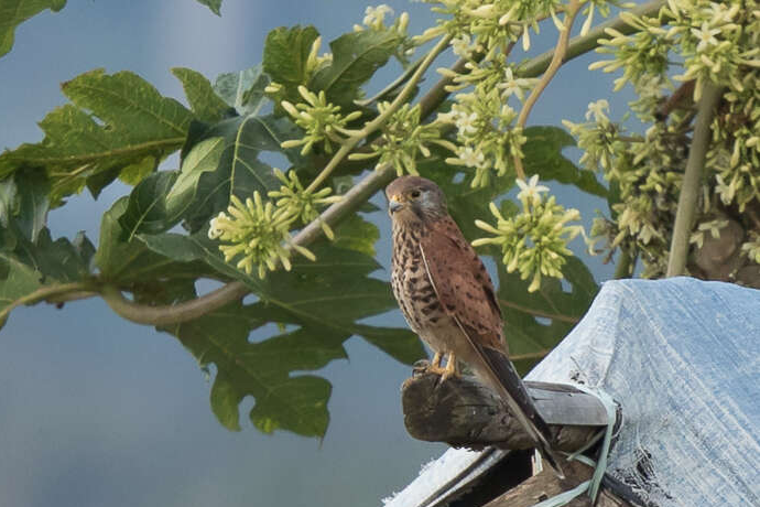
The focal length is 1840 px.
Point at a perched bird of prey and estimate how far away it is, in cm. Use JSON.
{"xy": [453, 300], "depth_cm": 152.5}
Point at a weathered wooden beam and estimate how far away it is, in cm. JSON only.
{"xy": [492, 418], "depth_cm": 148.3}
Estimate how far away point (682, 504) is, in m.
1.586
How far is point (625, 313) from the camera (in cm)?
167.2
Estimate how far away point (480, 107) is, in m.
2.119
